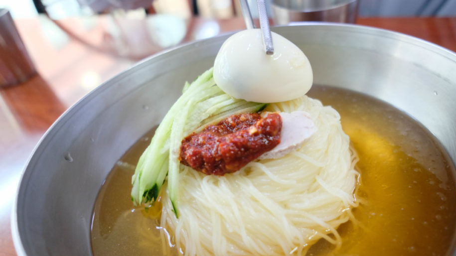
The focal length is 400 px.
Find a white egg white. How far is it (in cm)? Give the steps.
Position in the image: (261, 68)
Endpoints: (215, 60), (312, 77)
Size in the image = sqrt((312 - 215)^2 + (77 - 60)^2) = 98 px
Physical size ≈ 5.2 cm
Depth = focal length * physical size / size in the image = 400 * 5.2 / 98 = 21.2 cm
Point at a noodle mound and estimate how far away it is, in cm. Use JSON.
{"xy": [266, 204], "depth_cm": 20.4}
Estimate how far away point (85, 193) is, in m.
0.226
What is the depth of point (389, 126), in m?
0.254
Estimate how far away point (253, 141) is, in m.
0.195
